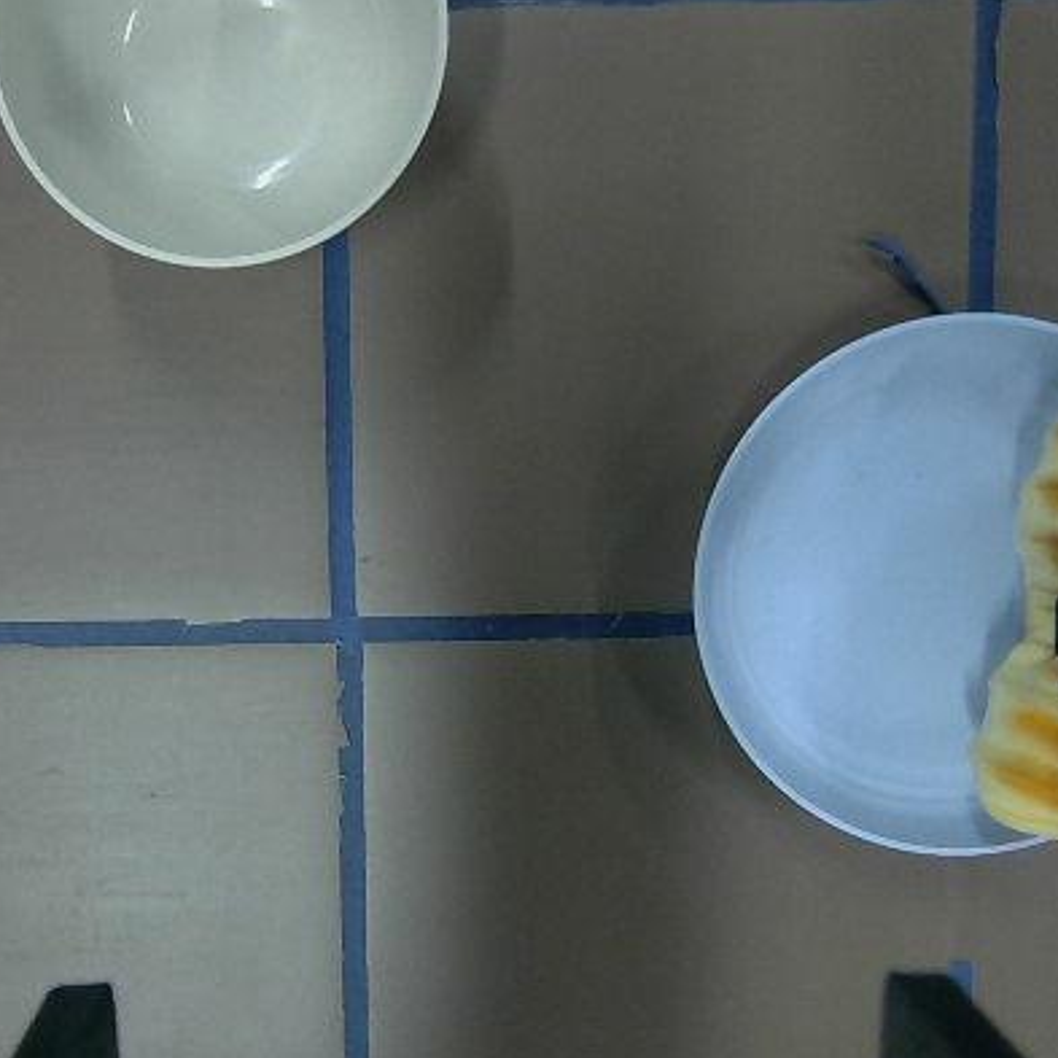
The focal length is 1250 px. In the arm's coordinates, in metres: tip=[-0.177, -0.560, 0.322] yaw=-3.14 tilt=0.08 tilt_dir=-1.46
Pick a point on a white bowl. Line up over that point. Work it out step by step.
White bowl: pixel (216, 74)
Spot straight below the gripper: (441, 671)
Offset right in the picture: about -0.080 m
Offset up in the picture: about 0.227 m
Picture right, in the arm's axes = (cos(yaw), sin(yaw)) = (cos(-3.14), sin(-3.14)) = (-1.000, -0.002)
Picture up, in the arm's axes = (-sin(yaw), cos(yaw)) = (0.002, -1.000)
Move = offset right * picture right + offset up * picture up = -0.080 * (-1.000, -0.002) + 0.227 * (0.002, -1.000) = (0.080, -0.227) m
Target = tip + move = (-0.177, -0.560) + (0.080, -0.227) = (-0.097, -0.787) m
Length of the move = sqrt(0.080^2 + (-0.227)^2) = 0.241 m
Lined up already (within 0.02 m)? 0.241 >= 0.02, so no
